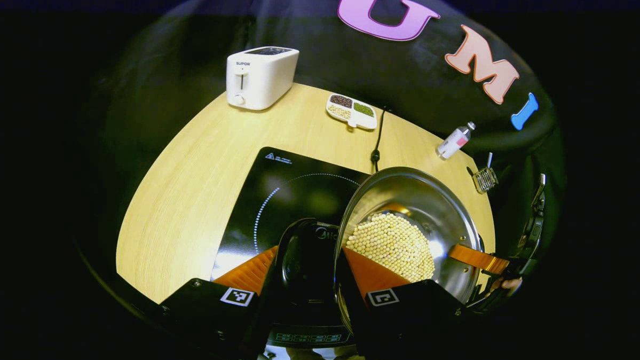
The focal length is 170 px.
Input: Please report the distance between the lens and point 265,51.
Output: 33cm
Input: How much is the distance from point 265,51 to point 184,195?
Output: 45cm
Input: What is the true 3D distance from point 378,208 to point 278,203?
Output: 13cm
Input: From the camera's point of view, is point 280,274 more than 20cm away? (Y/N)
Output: N
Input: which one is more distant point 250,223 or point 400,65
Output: Point 400,65
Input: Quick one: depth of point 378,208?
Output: 21cm
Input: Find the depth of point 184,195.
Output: 20cm
